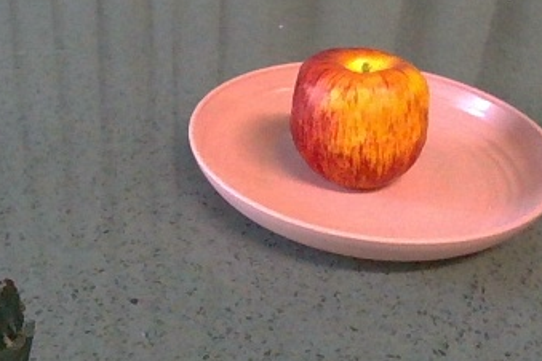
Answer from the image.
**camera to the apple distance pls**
299 mm

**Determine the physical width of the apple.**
66 mm

